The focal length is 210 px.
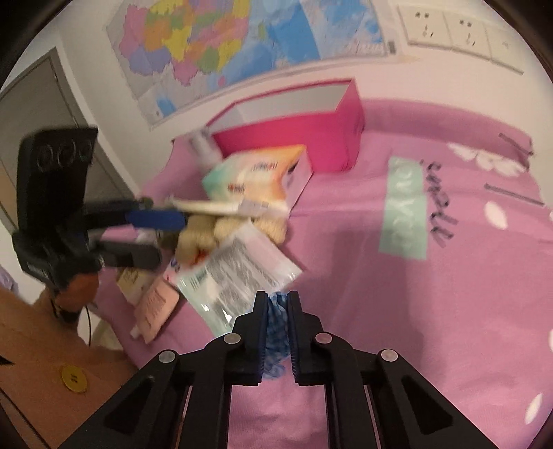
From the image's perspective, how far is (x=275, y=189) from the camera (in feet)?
0.743

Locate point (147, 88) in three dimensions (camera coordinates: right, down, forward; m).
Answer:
(-0.489, -0.577, 0.524)

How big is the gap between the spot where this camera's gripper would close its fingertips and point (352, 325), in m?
0.065

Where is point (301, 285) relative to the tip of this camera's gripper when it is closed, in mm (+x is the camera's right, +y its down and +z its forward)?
(20, 2, 56)

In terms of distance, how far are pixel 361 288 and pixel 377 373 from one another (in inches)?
4.29

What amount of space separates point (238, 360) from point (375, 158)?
311 millimetres

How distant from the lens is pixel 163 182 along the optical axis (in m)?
0.506

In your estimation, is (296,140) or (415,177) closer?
(415,177)

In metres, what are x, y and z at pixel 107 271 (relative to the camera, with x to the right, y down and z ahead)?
(-0.338, 0.059, 0.319)

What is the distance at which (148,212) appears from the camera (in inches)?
6.11

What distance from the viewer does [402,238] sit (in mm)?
179

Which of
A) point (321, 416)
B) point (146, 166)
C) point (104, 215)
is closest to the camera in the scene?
point (321, 416)

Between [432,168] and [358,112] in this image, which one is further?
[358,112]

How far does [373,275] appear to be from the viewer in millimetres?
167

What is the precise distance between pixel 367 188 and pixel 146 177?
1306mm

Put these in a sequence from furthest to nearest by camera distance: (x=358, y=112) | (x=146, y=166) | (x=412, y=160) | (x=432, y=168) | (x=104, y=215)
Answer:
(x=146, y=166) → (x=358, y=112) → (x=412, y=160) → (x=432, y=168) → (x=104, y=215)

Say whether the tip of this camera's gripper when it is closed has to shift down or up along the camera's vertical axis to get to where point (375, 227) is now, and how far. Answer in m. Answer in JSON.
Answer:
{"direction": "up", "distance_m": 0.052}

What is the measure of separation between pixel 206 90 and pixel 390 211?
0.582m

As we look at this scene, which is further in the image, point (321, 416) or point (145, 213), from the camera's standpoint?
point (145, 213)

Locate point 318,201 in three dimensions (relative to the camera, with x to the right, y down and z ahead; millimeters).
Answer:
(49, -49, 250)

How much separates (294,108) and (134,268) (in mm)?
419

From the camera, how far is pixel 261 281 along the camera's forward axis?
174 millimetres

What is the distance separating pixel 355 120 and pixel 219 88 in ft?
1.321

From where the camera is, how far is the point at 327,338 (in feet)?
0.244

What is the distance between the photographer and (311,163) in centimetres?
28.2

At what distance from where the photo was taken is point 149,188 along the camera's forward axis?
1.721 ft

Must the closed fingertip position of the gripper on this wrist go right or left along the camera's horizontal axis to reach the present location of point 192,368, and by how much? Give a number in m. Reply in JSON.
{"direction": "left", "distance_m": 0.033}
